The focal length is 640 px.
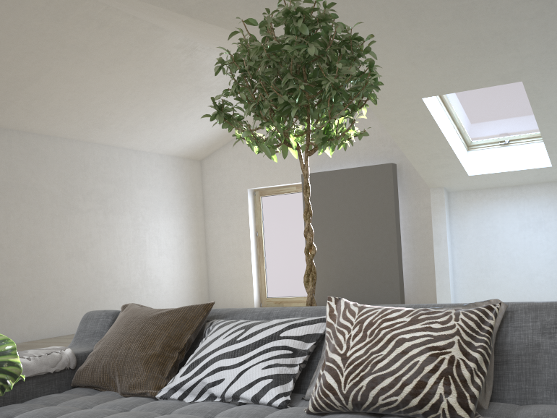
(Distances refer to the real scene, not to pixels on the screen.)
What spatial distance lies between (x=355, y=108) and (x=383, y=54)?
11.7ft

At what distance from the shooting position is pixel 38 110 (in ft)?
28.4

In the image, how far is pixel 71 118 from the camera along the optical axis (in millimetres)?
9104

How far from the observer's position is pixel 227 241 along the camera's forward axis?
11.7 meters

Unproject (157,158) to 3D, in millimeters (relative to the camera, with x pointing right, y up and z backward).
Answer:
(-2006, 831, -11126)

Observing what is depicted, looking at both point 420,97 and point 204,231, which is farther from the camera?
point 204,231

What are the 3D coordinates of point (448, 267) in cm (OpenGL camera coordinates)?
(230, -79, -851)

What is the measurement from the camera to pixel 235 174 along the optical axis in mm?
11679

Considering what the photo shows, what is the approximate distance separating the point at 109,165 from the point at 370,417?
354 inches

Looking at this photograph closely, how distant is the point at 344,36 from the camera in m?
2.92

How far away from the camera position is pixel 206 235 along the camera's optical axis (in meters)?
12.0

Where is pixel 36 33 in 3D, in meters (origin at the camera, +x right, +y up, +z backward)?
(-2.55, 1.85, -7.27)

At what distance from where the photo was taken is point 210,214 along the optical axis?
11.9 meters

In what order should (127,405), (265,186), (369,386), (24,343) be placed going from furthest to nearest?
(265,186), (24,343), (127,405), (369,386)

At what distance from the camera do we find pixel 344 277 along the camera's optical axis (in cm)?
1010

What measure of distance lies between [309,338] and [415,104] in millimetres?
5171

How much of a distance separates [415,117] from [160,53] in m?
3.38

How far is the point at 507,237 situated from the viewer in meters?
8.26

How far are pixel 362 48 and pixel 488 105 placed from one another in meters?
4.79

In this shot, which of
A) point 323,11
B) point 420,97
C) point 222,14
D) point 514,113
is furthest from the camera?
point 514,113

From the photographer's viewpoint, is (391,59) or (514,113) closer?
(391,59)

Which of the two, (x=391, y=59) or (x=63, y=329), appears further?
(x=63, y=329)

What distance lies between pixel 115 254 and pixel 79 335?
24.2ft
